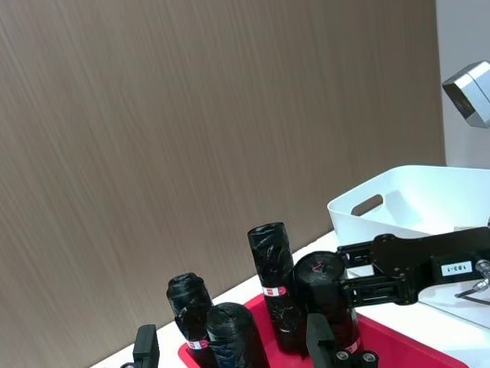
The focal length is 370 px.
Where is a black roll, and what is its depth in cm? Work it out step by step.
Position in the image: (235, 341)
Endpoints: (218, 365), (263, 350)
Size in the image = sqrt((263 - 218)^2 + (365 - 350)^2) = 47 px
Physical size ≈ 4.0 cm
Depth = focal length * physical size / size in the image = 370 * 4.0 / 47 = 31.5 cm
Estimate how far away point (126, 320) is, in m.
0.575
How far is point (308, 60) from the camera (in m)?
0.636
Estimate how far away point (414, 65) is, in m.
0.754
